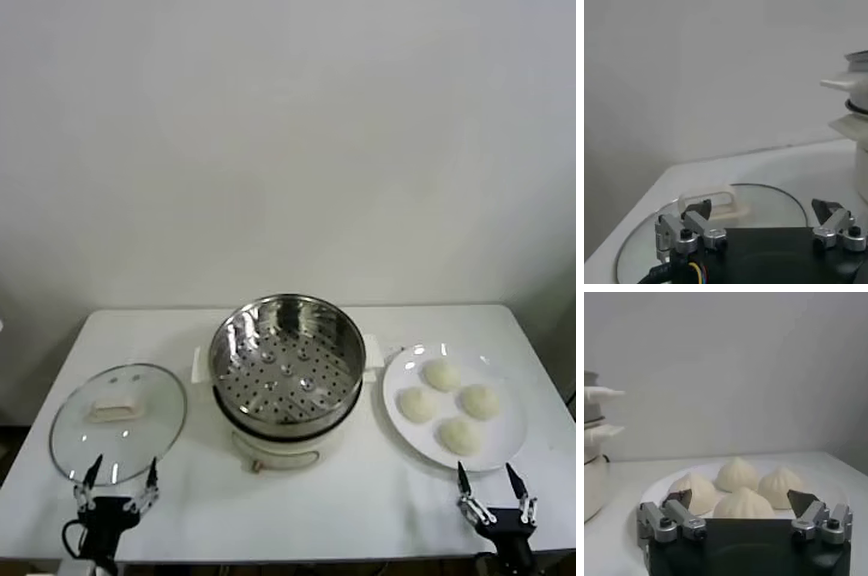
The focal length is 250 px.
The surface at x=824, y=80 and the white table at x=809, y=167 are 0.242 metres apart.
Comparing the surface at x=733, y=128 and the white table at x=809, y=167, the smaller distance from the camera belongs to the white table at x=809, y=167.
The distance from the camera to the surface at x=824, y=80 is 0.343 metres.
